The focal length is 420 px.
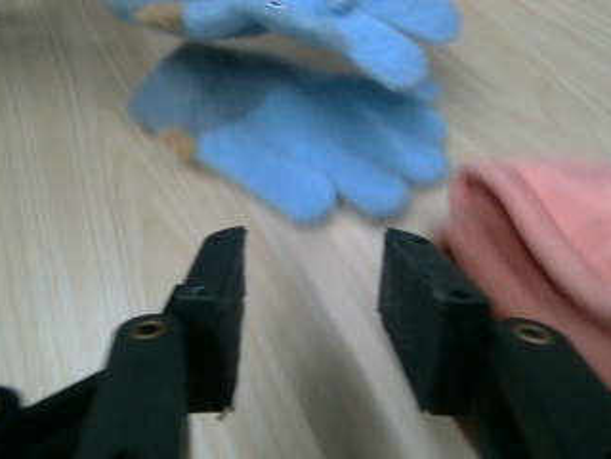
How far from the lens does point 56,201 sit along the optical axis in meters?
0.170

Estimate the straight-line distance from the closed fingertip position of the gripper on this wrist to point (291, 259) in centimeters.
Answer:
3.8

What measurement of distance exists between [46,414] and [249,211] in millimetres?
111

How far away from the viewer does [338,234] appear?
155 mm

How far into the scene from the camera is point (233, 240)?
0.310ft

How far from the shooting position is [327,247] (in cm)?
15.2

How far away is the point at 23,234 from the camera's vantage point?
0.162 m

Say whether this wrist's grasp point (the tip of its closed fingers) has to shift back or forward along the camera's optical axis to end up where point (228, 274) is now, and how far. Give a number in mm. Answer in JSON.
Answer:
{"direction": "back", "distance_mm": 33}

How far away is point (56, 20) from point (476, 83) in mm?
248

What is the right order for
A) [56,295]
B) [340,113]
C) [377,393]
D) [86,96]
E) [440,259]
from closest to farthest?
[440,259] < [377,393] < [56,295] < [340,113] < [86,96]

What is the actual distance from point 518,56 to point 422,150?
8.0 cm

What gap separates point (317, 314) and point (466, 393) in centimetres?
7.1

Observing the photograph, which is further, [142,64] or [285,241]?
[142,64]

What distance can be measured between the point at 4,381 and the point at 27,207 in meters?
0.074

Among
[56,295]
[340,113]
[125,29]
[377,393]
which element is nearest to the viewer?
[377,393]

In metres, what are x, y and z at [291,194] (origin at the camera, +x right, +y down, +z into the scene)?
(-0.006, -0.014, 0.163)

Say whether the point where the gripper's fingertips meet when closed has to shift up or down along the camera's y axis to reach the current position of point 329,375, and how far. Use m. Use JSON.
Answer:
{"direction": "down", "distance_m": 0.039}

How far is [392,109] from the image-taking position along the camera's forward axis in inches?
7.03

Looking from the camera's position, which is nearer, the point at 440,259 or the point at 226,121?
the point at 440,259

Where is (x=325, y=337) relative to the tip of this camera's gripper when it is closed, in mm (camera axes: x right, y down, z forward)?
(7, 28, 22)

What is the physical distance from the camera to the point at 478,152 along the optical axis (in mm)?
173

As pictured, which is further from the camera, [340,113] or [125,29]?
[125,29]

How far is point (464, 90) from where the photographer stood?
192 millimetres

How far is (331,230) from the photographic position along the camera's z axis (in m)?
0.156

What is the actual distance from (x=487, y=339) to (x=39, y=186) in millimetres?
186

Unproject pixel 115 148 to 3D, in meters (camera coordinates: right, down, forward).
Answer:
(-0.088, -0.037, 0.185)

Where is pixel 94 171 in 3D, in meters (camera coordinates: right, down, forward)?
(-0.094, -0.026, 0.178)
